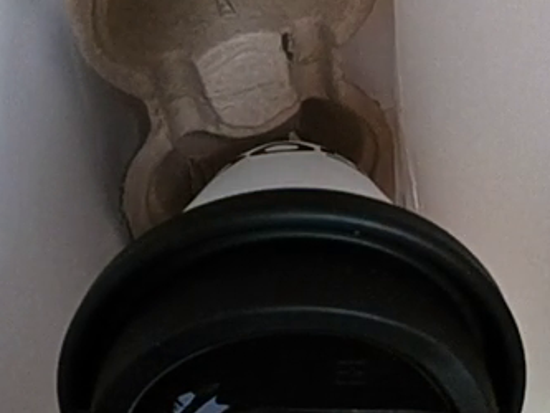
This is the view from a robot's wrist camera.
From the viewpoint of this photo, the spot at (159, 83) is 0.183 m away.
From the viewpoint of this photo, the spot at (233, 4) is 0.179 m away.
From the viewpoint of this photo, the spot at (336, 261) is 0.081 m away.
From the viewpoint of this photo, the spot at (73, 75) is 0.184 m away.
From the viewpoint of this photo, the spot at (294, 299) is 0.074 m away.
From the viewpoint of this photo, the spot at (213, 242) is 0.084 m away.
